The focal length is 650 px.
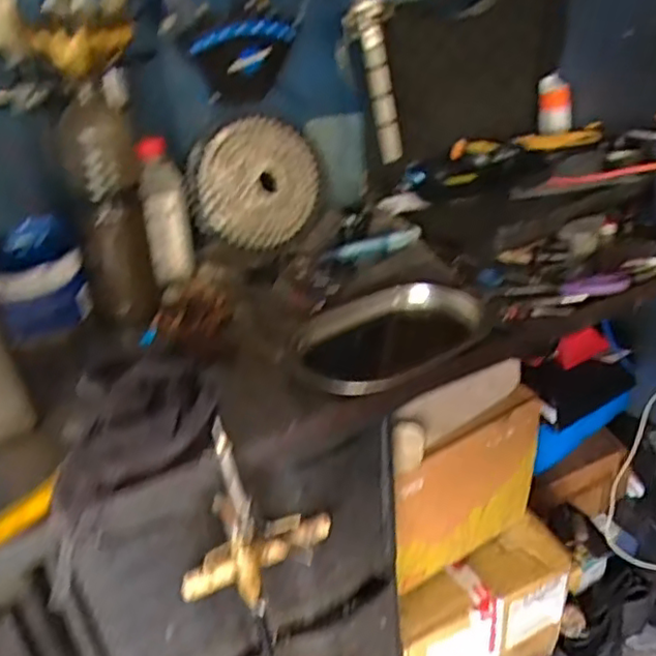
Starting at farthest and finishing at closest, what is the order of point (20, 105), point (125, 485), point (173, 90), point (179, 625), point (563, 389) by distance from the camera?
point (563, 389), point (173, 90), point (20, 105), point (179, 625), point (125, 485)

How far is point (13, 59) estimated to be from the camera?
683 mm

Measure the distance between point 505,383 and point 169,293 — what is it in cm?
43.9

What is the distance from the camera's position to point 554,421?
1.028 meters

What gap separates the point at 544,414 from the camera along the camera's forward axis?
1.026 meters

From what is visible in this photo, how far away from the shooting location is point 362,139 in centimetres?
98.7

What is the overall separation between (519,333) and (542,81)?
597 millimetres

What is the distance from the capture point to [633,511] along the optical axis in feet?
3.815

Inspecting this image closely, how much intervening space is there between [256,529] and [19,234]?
1.501 feet

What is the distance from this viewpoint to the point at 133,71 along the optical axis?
76.3 centimetres

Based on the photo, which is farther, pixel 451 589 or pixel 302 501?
pixel 451 589

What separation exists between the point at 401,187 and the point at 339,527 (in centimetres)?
53.5

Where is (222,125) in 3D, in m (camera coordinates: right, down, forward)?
(-0.137, -0.264, 0.853)

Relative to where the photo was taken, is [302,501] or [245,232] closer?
[302,501]

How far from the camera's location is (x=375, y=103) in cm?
84.2

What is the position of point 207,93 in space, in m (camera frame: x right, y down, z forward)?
(-0.151, -0.293, 0.816)

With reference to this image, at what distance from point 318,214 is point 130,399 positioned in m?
0.478

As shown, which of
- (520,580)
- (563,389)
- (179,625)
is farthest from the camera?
(563,389)

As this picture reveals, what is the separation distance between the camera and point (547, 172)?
881mm

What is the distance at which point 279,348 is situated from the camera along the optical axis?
2.200 ft

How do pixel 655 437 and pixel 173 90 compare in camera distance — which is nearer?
pixel 173 90

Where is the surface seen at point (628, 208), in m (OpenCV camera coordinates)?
(0.422, -0.168, 0.917)

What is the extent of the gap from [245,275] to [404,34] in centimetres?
42.6
